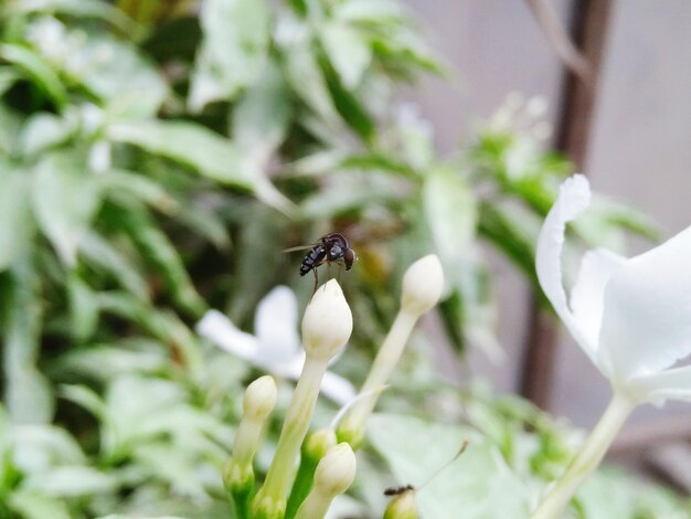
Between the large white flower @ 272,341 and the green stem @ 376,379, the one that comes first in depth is the green stem.
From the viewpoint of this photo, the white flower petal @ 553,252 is 12 cm away.
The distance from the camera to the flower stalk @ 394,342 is 14 cm.
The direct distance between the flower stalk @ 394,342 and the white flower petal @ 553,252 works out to 2 cm.
